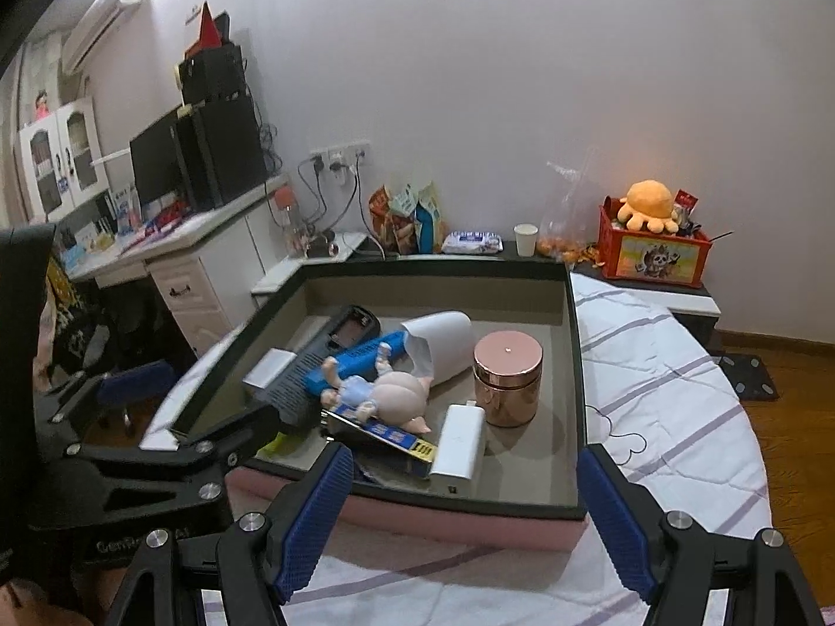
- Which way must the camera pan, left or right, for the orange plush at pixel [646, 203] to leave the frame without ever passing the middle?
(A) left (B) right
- (A)
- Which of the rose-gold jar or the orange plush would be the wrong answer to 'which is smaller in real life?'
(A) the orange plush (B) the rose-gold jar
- (A)
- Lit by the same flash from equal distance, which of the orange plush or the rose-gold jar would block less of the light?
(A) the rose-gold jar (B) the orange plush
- (A)
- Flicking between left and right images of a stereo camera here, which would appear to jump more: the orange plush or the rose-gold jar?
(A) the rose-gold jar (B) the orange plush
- (A)
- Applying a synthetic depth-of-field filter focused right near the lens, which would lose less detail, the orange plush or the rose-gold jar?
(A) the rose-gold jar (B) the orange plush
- (A)
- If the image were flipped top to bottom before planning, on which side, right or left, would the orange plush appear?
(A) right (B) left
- (A)
